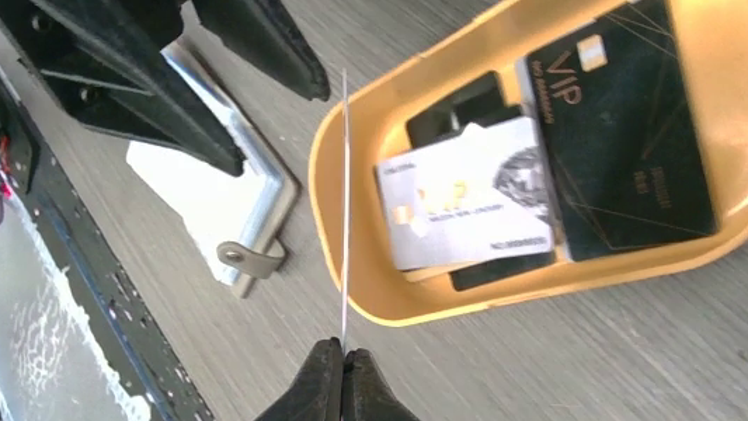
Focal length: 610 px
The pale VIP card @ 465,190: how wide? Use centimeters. 5.4 cm.
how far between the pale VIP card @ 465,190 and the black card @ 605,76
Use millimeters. 70 mm.
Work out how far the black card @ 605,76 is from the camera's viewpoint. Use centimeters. 22.0 cm.
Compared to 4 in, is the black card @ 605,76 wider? No.
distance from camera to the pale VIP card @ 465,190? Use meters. 0.261 m.
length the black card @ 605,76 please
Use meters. 0.084 m.
